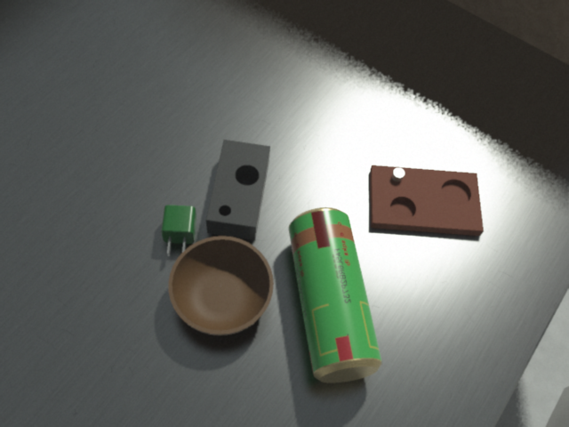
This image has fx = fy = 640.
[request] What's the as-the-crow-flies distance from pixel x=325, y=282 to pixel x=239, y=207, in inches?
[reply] 4.2 inches.
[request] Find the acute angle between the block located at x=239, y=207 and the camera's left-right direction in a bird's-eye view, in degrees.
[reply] 82 degrees.
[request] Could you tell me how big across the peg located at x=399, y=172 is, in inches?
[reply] 0.4 inches.
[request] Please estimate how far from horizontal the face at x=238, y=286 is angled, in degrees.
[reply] 0 degrees.
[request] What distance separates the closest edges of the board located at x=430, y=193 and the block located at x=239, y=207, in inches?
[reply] 3.8 inches.
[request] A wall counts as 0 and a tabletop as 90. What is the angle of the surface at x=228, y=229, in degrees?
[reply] 0 degrees.
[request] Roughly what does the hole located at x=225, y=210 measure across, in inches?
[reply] 0.4 inches.
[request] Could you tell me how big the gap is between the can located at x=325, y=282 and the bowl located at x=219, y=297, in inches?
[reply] 0.8 inches.
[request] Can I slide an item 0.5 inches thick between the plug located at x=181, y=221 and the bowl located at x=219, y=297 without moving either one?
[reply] No.
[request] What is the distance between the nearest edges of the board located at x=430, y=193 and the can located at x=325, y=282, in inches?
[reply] 1.1 inches.
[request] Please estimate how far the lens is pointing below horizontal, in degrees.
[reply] 62 degrees.
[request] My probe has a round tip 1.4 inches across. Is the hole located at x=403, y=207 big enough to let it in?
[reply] No.
